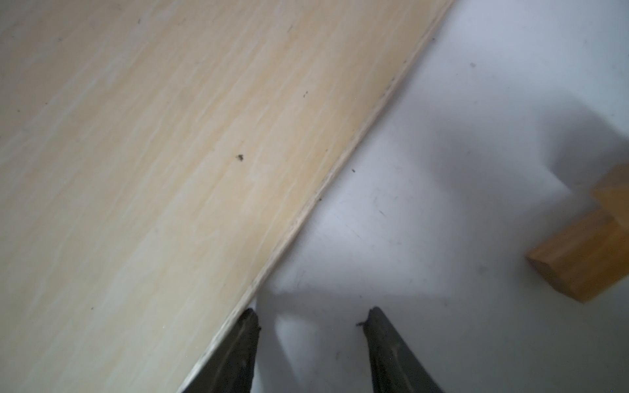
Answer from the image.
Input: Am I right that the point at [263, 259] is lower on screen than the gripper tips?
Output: no
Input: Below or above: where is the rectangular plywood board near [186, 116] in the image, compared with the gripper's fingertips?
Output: above
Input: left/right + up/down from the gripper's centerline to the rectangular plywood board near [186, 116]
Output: 2.2 inches to the left, 2.9 inches up
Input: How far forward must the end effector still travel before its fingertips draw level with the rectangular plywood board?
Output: about 1.5 inches
